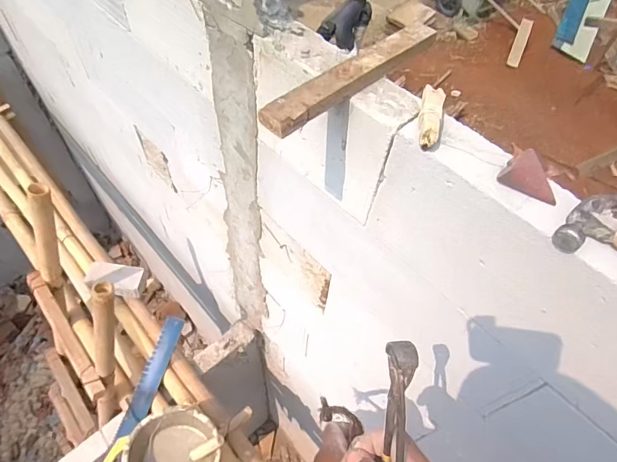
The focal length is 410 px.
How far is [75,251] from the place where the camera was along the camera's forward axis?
5.787ft

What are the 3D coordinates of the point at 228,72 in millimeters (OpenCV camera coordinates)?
(-136, -271, 692)

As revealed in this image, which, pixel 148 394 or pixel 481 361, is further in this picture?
pixel 148 394

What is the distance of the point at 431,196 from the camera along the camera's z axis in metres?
0.493

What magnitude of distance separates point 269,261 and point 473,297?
0.639m

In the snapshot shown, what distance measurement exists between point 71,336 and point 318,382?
2.647 ft

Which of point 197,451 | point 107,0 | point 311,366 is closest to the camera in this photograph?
point 107,0

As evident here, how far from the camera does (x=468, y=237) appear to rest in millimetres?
485

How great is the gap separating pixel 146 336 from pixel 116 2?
3.672 ft

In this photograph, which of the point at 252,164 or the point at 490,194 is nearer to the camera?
the point at 490,194

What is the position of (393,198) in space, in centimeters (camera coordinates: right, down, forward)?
(11.5, -4.4, 54.7)

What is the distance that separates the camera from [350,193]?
620mm

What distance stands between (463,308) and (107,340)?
3.146 ft

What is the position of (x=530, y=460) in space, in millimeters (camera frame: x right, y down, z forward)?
(355, 367, 647)

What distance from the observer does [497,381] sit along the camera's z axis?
60.0 cm

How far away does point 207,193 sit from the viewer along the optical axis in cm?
111.3

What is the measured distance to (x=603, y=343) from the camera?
0.422 meters

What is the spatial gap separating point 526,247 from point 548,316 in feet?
0.309

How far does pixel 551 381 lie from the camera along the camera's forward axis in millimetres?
512

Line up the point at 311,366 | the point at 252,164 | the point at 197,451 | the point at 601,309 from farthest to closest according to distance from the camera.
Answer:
the point at 311,366, the point at 197,451, the point at 252,164, the point at 601,309

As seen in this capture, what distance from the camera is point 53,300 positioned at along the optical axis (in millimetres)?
1300

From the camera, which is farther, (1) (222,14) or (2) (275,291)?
(2) (275,291)

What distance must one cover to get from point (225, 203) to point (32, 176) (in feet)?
4.528
